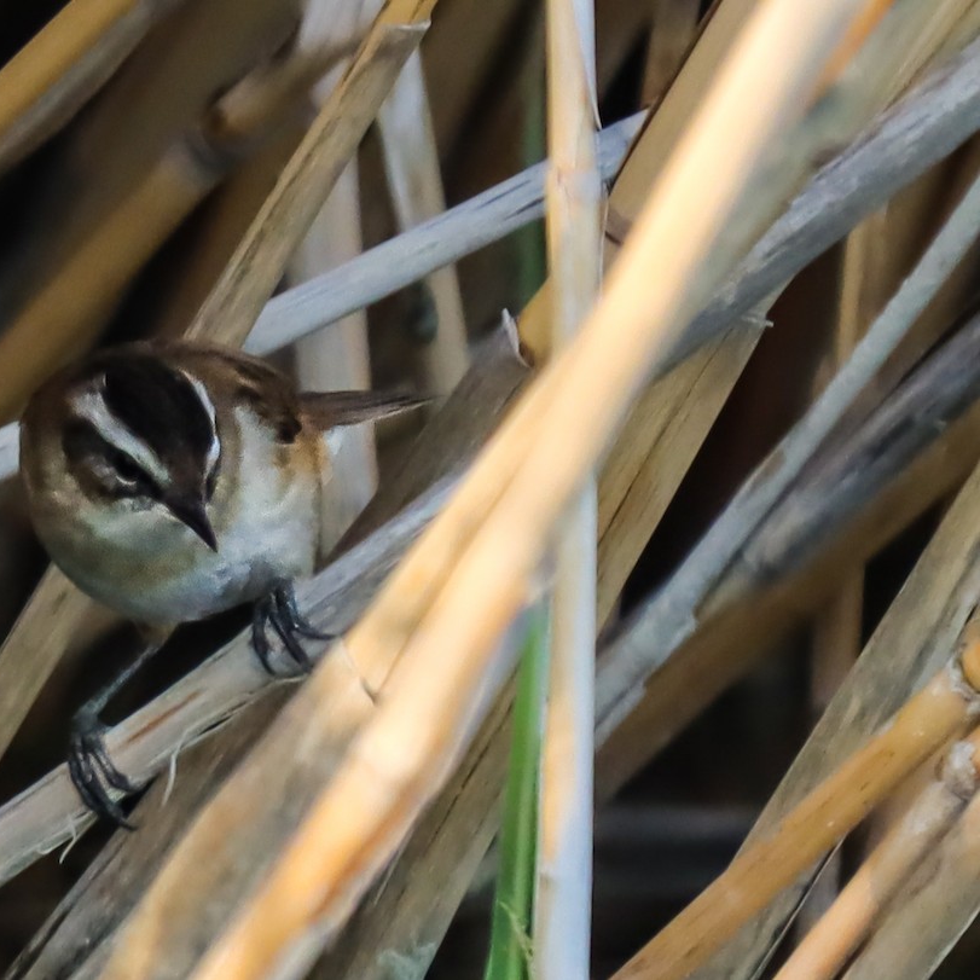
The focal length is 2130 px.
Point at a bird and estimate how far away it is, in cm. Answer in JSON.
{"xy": [180, 502], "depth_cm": 32.7}
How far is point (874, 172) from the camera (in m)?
0.290
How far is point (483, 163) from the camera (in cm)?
39.1
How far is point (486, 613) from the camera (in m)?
0.210
